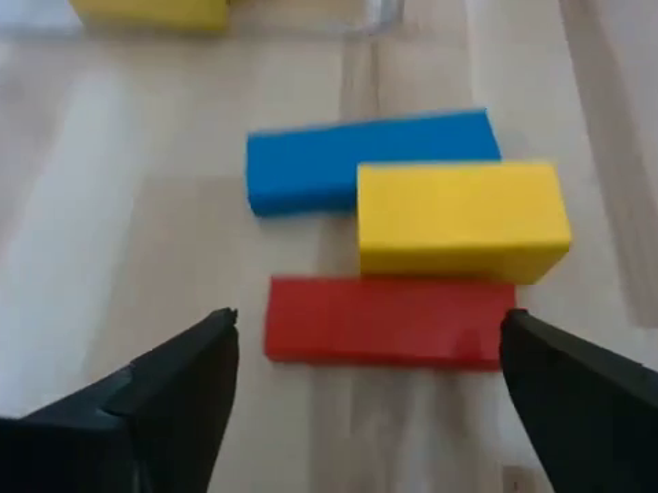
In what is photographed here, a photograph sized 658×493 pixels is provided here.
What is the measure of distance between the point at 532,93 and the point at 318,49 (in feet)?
0.317

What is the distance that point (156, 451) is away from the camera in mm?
65

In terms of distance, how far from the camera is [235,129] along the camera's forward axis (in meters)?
0.187

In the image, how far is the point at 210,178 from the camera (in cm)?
17.6

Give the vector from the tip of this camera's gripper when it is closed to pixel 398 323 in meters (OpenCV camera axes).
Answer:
(0.010, 0.003, 0.025)

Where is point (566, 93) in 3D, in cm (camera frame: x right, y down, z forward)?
(10.1, -6.5, 18.7)

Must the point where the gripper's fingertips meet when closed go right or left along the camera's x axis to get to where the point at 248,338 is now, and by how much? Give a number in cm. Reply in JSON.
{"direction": "left", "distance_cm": 3.7}

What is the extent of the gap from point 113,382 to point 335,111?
0.148m

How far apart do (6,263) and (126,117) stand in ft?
0.250

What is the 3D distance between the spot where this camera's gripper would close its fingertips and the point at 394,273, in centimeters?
3.5

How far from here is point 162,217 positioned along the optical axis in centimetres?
17.0

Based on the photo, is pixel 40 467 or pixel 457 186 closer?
pixel 40 467

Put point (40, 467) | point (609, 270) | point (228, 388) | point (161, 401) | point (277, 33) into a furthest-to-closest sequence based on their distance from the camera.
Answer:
point (277, 33), point (609, 270), point (228, 388), point (161, 401), point (40, 467)

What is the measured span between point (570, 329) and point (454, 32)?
14.4 cm

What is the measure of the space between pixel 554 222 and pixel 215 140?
0.431ft

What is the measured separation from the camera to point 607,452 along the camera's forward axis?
2.73 inches

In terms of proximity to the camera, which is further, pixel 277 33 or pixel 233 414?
pixel 277 33

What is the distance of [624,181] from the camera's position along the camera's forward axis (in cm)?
16.7

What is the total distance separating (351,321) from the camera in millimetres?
135

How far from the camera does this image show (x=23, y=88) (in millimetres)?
204

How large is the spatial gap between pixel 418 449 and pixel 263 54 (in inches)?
6.96

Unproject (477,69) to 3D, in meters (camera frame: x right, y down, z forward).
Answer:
(0.066, -0.079, 0.196)

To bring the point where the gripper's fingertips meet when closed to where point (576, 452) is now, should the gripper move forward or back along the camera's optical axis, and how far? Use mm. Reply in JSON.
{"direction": "back", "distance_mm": 32}

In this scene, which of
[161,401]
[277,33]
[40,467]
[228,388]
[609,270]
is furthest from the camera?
[277,33]

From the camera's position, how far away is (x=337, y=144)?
6.36 inches

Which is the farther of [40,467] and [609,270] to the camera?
[609,270]

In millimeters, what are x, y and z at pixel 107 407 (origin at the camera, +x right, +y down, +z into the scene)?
(-30, 22, 60)
